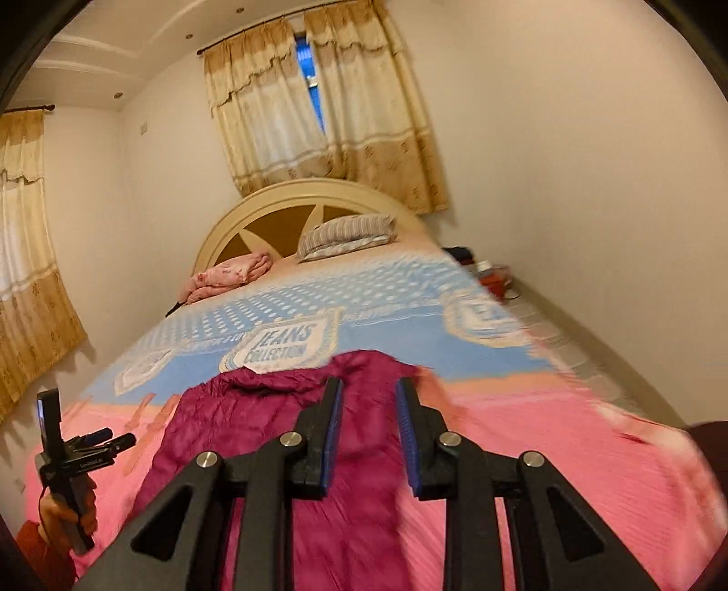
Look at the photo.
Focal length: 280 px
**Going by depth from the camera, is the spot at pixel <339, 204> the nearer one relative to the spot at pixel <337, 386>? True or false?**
false

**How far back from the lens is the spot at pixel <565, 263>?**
1.176 m

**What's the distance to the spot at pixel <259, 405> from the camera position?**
0.420 m

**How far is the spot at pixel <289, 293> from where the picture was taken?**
1.064 m

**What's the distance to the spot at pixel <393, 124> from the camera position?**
1.474 m

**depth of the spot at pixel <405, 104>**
1.392 m

